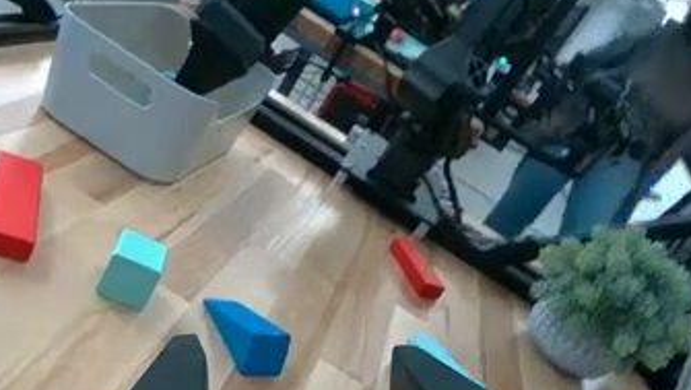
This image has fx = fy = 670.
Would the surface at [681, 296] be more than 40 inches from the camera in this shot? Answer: Nope
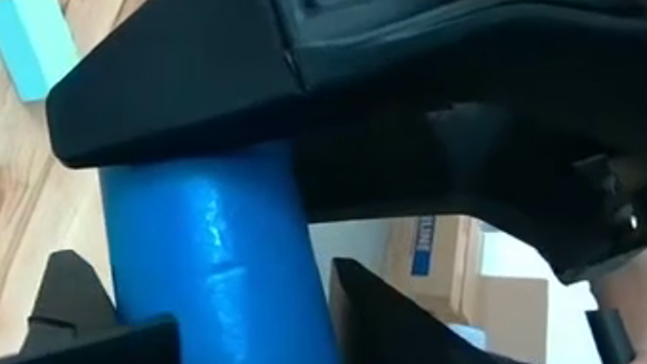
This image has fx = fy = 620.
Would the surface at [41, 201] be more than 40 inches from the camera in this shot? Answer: Nope
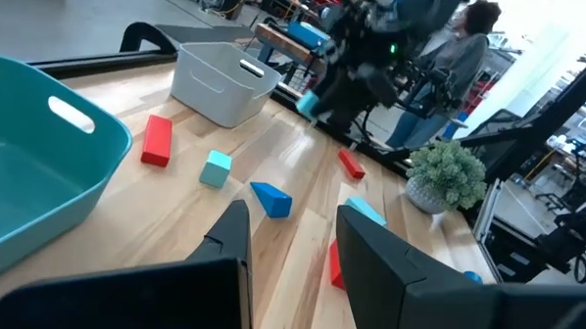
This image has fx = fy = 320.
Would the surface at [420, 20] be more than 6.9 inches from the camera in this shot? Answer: Yep
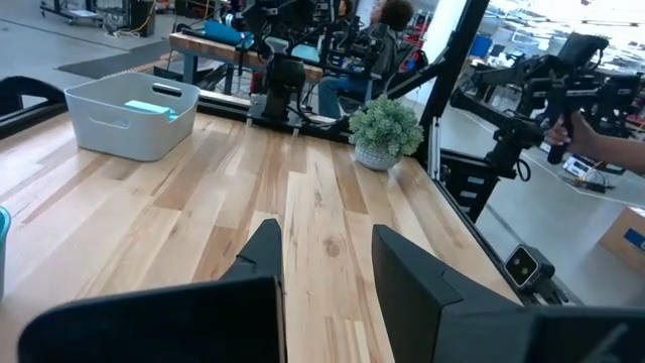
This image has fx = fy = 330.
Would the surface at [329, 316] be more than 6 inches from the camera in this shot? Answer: Yep
